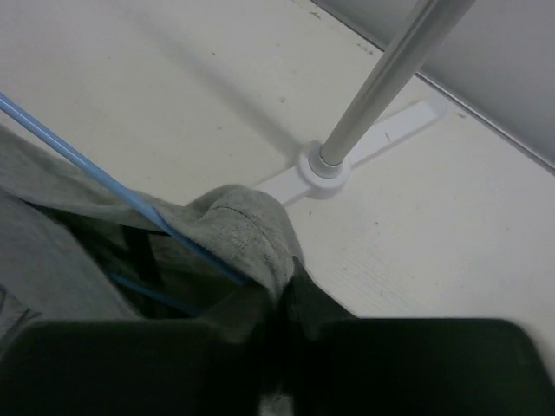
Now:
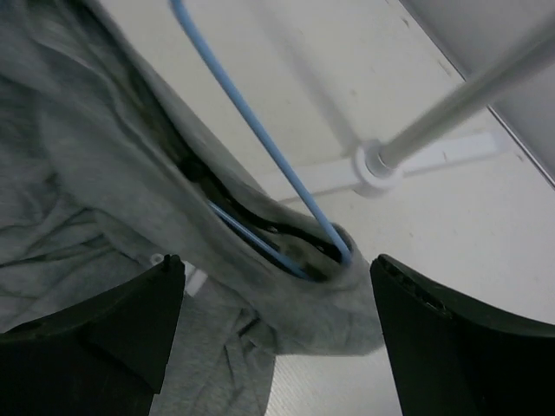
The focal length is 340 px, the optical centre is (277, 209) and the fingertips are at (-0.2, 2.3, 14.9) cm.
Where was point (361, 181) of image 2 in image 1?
[311, 186]
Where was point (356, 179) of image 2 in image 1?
[306, 186]
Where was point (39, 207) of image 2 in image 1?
out of view
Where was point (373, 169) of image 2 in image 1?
[319, 171]
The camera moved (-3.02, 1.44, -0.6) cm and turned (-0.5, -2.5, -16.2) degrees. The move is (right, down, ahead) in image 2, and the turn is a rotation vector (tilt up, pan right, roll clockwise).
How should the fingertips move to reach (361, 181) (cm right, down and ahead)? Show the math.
Same point in image 1: (311, 186)
Lens distortion: small
With the camera's turn undone = (311, 186) rotated by (0.5, 2.5, 16.2) degrees = (331, 195)
Disparity in x = 331 - 361 = -30 px
Pixels from centre = 331 - 277 = 54 px
Depth = (focal length * move right - pixels from centre * move ahead) / disparity = (340 * (-3.02) - 54 * (-0.6)) / (-30) = (-1026.8 - (-32.4)) / (-30) = -994.4 / (-30) = 33.1 cm
Right of the camera = (x - centre x) * depth / focal length = (361 - 277) * 33.1 / 340 = 8.2 cm
Down from the camera = (y - centre y) * depth / focal length = (181 - 209) * 33.1 / 340 = -2.7 cm
Offset = (right, down, depth) - fingertips = (8.2, -2.7, 33.1) - (-0.2, 2.3, 14.9) = (8.4, -5.0, 18.2) cm
Between the fingers? no
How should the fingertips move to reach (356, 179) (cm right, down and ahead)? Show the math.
Same point in image 1: (306, 186)
Lens distortion: small
With the camera's turn undone = (306, 186) rotated by (0.5, 2.5, 16.2) degrees = (327, 194)
Disparity in x = 327 - 356 = -29 px
Pixels from centre = 327 - 277 = 50 px
Depth = (focal length * move right - pixels from centre * move ahead) / disparity = (340 * (-3.02) - 50 * (-0.6)) / (-29) = (-1026.8 - (-30)) / (-29) = -996.8 / (-29) = 34.4 cm
Right of the camera = (x - centre x) * depth / focal length = (356 - 277) * 34.4 / 340 = 8.0 cm
Down from the camera = (y - centre y) * depth / focal length = (179 - 209) * 34.4 / 340 = -3.0 cm
Offset = (right, down, depth) - fingertips = (8.0, -3.0, 34.4) - (-0.2, 2.3, 14.9) = (8.2, -5.3, 19.5) cm
Between the fingers? no
